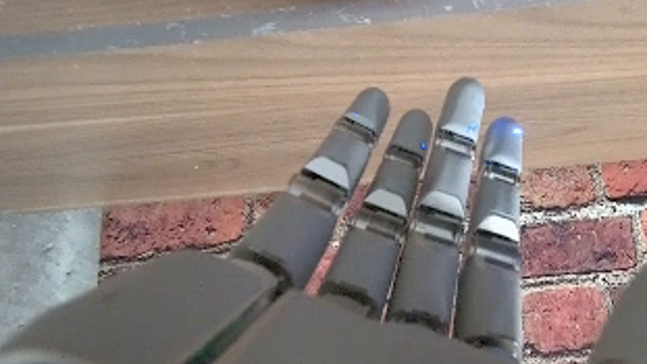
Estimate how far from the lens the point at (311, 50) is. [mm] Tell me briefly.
Approximately 294 mm.
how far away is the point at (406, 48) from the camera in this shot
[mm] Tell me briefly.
About 283 mm.
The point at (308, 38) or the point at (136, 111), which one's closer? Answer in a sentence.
It's the point at (308, 38).
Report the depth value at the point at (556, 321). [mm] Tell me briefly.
415 mm or so.
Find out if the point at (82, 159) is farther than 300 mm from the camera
yep
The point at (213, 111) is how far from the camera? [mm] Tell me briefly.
Maybe 368 mm.
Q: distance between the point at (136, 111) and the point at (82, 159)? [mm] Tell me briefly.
Close to 111 mm.
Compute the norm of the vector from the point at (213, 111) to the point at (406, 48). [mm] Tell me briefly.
roughly 152 mm
